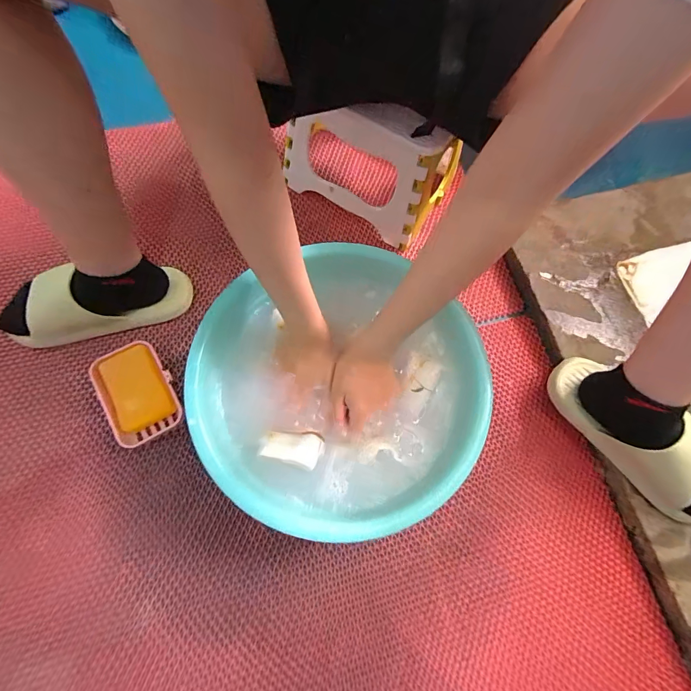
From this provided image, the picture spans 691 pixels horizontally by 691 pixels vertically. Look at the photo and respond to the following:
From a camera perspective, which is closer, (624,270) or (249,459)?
(249,459)

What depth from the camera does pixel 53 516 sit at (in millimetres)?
458

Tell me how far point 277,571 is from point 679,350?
62.5 cm

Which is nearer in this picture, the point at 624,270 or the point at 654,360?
the point at 654,360

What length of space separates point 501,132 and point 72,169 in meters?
0.394

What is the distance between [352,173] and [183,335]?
1.133 ft

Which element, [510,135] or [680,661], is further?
[680,661]

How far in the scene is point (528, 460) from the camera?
532 millimetres

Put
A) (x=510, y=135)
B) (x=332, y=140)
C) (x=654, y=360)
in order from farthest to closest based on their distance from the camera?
(x=332, y=140)
(x=654, y=360)
(x=510, y=135)

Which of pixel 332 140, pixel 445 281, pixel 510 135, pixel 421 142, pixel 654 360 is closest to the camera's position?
pixel 510 135

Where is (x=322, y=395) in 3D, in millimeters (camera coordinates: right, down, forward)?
(-27, 59, 446)

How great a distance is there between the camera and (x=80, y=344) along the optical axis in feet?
1.737

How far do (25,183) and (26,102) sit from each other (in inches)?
2.58

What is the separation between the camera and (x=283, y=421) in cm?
43.5

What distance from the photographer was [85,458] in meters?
0.481

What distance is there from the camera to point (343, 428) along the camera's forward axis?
43.8 cm

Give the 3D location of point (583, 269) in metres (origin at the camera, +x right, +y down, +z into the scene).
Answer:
(0.372, -0.119, 0.587)

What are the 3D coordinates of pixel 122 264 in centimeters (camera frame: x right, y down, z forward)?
(-26.2, -9.5, 44.1)

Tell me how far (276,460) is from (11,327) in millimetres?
387

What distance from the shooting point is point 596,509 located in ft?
1.680

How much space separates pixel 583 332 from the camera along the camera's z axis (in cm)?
55.6

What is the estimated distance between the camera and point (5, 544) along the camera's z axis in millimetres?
446

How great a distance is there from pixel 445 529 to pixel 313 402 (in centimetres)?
24.8
